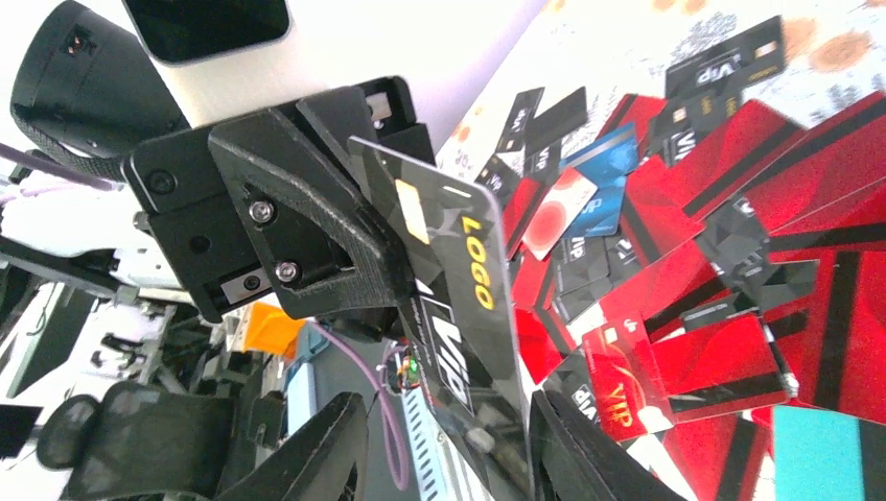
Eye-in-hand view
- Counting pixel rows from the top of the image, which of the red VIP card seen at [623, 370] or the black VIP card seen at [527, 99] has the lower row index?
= the black VIP card
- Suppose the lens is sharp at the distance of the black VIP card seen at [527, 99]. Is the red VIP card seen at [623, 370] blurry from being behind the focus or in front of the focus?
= in front of the focus
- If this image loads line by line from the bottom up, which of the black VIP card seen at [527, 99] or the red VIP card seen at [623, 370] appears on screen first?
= the red VIP card
